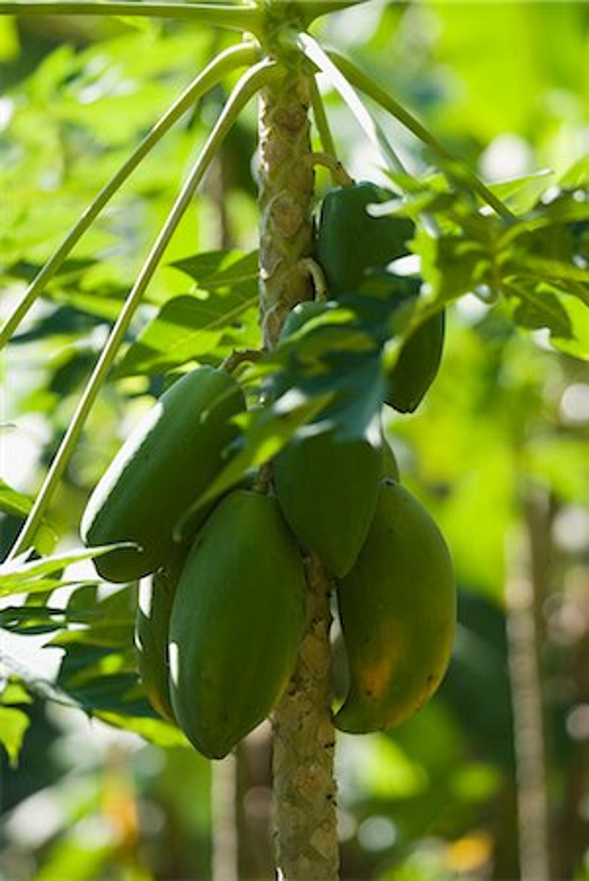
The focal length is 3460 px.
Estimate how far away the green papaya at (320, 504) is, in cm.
262.0
